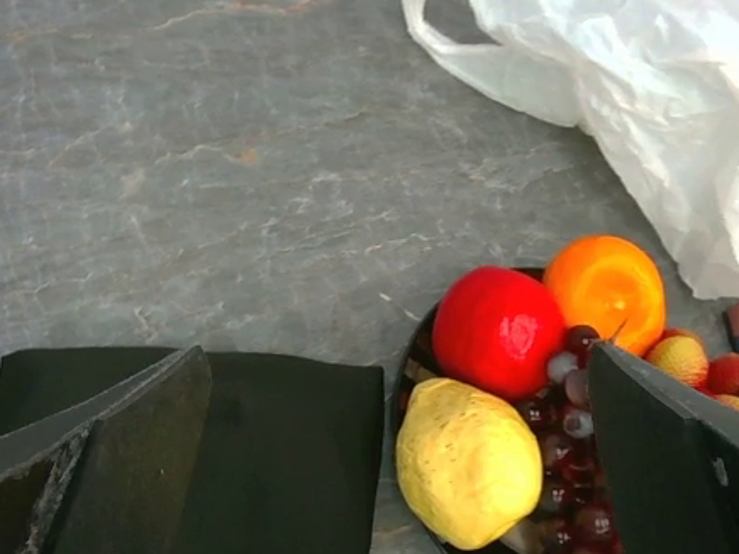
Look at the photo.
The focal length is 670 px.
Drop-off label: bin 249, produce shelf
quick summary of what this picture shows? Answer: A gripper's dark jaws over a grey surface with a dark dish of red, orange and yellow fruit and grapes, a black flat item on the left and a white plastic bag at the top right.
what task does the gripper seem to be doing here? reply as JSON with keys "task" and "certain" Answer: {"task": "possibly picking or placing fruit at a dark round dish", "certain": false}
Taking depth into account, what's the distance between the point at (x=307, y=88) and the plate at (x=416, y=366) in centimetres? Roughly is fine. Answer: 24cm.
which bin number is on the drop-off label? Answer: bin 249
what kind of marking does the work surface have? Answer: pale, stone-like veins
